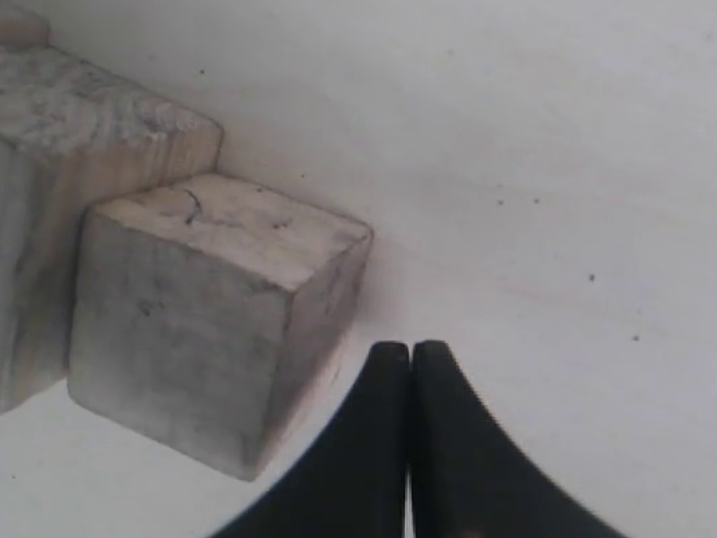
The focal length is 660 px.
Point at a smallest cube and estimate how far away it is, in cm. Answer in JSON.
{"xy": [218, 283], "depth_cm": 10.4}
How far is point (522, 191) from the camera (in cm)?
12.8
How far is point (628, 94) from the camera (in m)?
0.118
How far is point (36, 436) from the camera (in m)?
0.188
